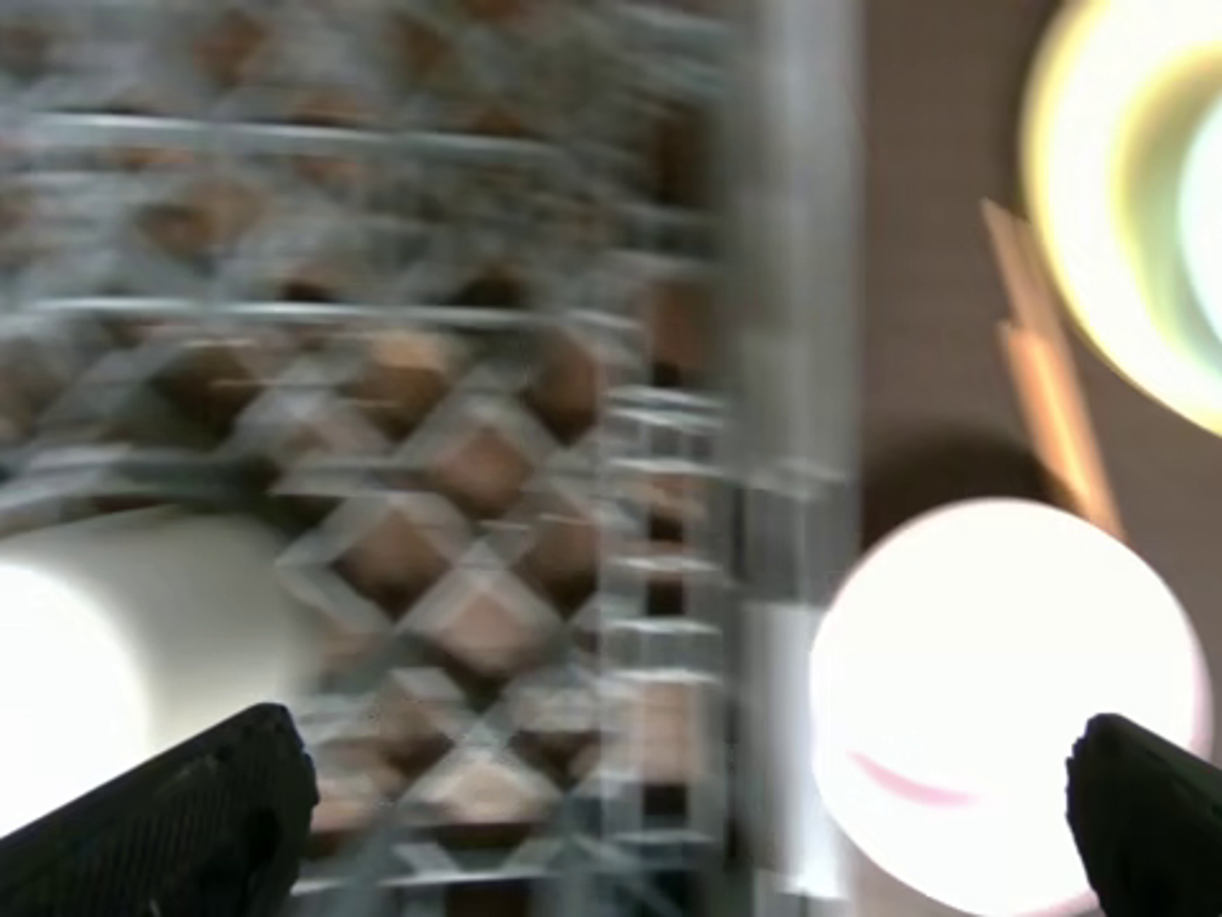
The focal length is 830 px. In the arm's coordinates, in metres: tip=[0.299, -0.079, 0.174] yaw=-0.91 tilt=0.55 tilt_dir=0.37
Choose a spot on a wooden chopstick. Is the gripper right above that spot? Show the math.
Wooden chopstick: pixel (1034, 345)
Where the gripper would land: (593, 599)
Gap right in the image ~ 0.156 m
Gap up in the image ~ 0.090 m
Image right, in the arm's axes = (cos(yaw), sin(yaw)) = (cos(-0.91), sin(-0.91)) = (0.614, -0.790)
Image up, in the arm's axes = (-sin(yaw), cos(yaw)) = (0.790, 0.614)
Move = gap right * image right + gap up * image up = 0.156 * (0.614, -0.790) + 0.090 * (0.790, 0.614) = (0.167, -0.068) m
Goal = tip + move = (0.299, -0.079) + (0.167, -0.068) = (0.466, -0.147) m
Distance to move = sqrt(0.167**2 + (-0.068)**2) = 0.180 m
Lined up (within 0.02 m)? 0.180 >= 0.02, so no
